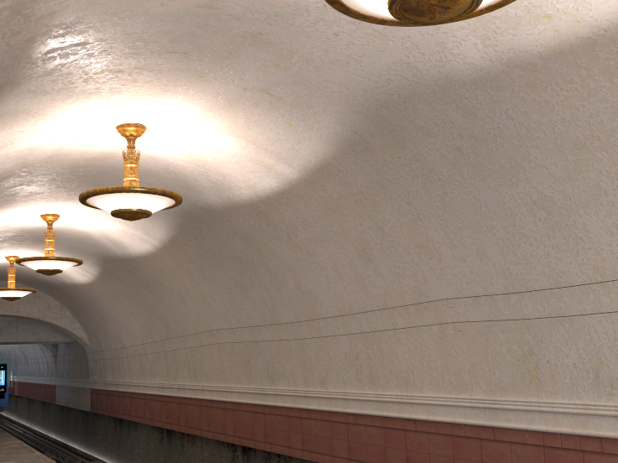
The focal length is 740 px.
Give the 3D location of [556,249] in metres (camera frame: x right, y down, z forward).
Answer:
(1.95, 0.14, 5.90)

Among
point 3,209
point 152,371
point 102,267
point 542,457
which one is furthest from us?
point 152,371

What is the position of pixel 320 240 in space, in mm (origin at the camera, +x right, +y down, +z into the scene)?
(129, 103, 8545)

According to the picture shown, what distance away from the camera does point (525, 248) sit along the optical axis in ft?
20.2

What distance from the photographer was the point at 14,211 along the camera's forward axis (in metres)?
11.0

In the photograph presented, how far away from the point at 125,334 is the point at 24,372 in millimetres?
18696

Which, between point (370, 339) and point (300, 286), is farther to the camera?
point (300, 286)

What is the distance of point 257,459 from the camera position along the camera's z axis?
37.6 ft

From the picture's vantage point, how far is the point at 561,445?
6100 millimetres

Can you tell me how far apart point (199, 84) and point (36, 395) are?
27.3 metres

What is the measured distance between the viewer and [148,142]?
800cm

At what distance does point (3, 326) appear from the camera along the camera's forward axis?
22171mm

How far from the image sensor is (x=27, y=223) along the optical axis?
40.1 feet

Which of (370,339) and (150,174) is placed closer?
(370,339)

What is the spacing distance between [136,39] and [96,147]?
2.99 meters

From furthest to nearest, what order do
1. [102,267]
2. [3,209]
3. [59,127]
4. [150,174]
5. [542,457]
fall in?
[102,267] → [3,209] → [150,174] → [59,127] → [542,457]

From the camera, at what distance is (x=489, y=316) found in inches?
266

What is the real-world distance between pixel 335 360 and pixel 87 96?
4.57 metres

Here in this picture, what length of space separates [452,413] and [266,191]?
3.15 metres

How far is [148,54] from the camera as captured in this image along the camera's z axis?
5.68 m

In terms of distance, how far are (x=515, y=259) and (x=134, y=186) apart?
3.48 metres

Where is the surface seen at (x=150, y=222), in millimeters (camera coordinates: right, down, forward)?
(-2385, -131, 11186)

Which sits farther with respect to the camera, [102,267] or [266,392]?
[102,267]
